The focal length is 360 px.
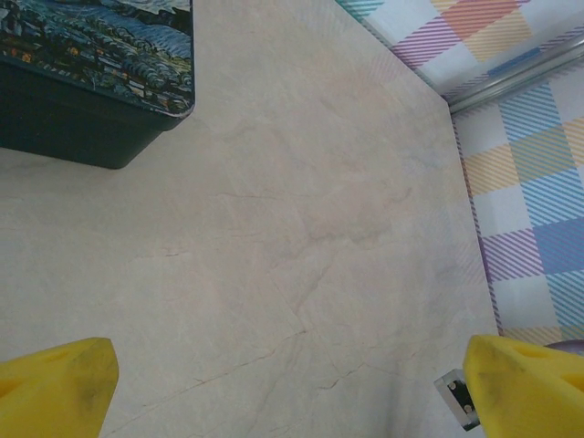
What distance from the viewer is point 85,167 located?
200 millimetres

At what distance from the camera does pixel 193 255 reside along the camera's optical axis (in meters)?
0.23

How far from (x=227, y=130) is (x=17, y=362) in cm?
23.2

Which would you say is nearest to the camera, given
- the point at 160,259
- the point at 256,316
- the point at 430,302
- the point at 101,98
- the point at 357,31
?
the point at 101,98

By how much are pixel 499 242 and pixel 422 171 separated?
0.28 metres

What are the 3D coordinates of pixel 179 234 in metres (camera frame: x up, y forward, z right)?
(-0.010, 0.231, -0.069)

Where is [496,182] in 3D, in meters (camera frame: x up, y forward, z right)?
(0.075, 0.711, 0.420)

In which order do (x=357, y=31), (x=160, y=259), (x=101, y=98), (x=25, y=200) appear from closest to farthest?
(x=101, y=98) < (x=25, y=200) < (x=160, y=259) < (x=357, y=31)

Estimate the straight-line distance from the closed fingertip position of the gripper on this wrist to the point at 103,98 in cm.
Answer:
12.3

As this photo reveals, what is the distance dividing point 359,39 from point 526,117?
0.41 m

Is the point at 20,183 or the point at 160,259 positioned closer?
the point at 20,183

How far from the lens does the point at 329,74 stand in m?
0.42

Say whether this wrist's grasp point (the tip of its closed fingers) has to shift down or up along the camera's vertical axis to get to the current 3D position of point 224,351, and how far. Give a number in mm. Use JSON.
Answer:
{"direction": "down", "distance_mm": 50}

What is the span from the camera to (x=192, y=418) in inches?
8.14

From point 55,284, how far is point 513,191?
29.84 inches

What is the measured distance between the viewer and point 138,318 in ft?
0.66

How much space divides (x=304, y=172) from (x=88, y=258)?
8.03 inches

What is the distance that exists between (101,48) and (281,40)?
263 mm

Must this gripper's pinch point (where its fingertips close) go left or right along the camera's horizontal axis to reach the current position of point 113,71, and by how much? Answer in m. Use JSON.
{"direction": "left", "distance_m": 0.072}

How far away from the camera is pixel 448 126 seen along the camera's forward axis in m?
0.69

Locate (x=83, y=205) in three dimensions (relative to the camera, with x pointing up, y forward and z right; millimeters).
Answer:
(8, 195, -111)

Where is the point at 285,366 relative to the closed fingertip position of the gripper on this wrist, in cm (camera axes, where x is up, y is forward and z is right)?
(-7.3, 17.2, -0.2)

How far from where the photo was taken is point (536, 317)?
2.065 ft

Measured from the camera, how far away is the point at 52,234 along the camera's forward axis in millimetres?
181

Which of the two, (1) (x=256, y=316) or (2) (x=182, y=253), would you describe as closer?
(2) (x=182, y=253)

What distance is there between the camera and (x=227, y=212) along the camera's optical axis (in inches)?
10.36

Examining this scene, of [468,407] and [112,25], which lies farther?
[468,407]
